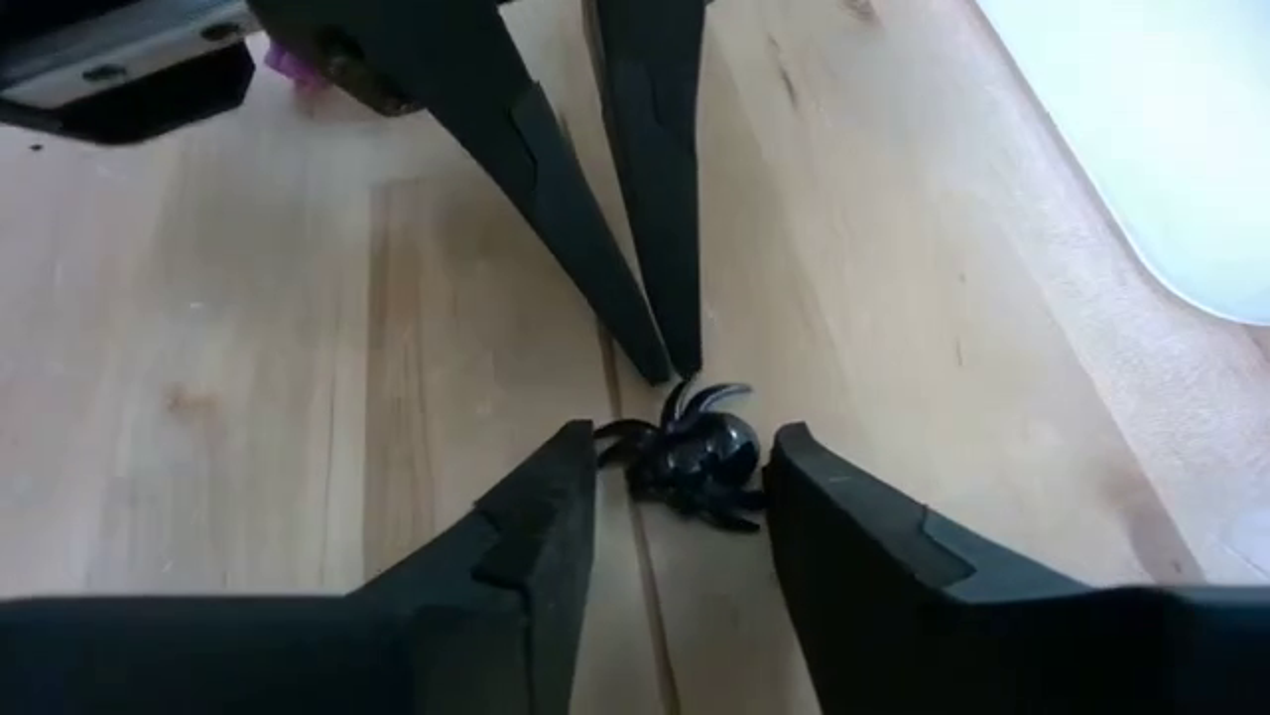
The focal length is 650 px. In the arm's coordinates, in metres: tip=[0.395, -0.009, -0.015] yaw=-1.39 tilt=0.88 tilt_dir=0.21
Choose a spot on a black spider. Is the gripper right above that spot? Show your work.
Black spider: pixel (693, 457)
Where the gripper would land: (690, 464)
Error right in the picture ≈ 0.001 m
Error up in the picture ≈ -0.001 m
Picture right, in the arm's axes = (cos(yaw), sin(yaw)) = (cos(-1.39), sin(-1.39)) = (0.180, -0.984)
Picture up, in the arm's axes = (-sin(yaw), cos(yaw)) = (0.984, 0.180)
Move = error right × picture right + error up × picture up = 0.001 × (0.180, -0.984) + (-0.001) × (0.984, 0.180) = (-0.001, -0.001) m
New position = tip + move = (0.395, -0.009) + (-0.001, -0.001) = (0.394, -0.010) m
Distance to move = √((-0.001)² + (-0.001)²) = 0.001 m
Lined up (within 0.02 m)? 0.001 < 0.02, so yes
